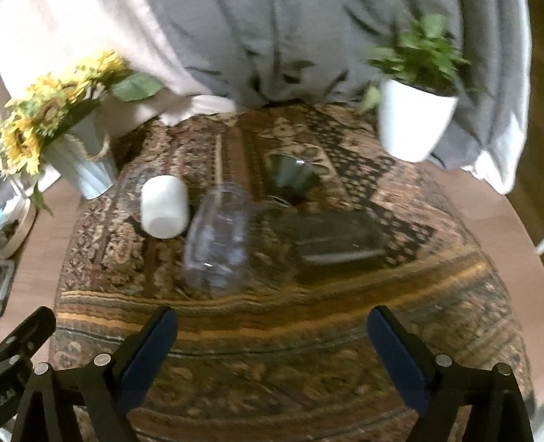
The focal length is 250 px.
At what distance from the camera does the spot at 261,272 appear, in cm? 28.5
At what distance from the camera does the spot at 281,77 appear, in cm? 45.1
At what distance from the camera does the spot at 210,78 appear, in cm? 48.0
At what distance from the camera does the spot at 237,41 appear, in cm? 34.8
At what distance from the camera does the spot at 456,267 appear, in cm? 26.2
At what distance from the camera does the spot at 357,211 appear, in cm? 33.5
